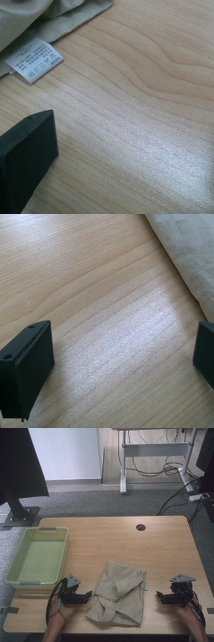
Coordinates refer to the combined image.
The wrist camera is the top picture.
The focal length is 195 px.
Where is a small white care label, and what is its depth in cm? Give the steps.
Location: (33, 61)
Endpoints: (18, 72), (52, 46)
Span in pixels = √((52 − 18)² + (72 − 46)²) = 43 px
Actual span ≈ 2.6 cm
Depth = focal length × actual span / span in pixels = 195 × 2.6 / 43 = 11.8 cm
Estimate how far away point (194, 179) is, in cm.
9.3
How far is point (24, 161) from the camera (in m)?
0.06
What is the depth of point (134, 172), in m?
0.09
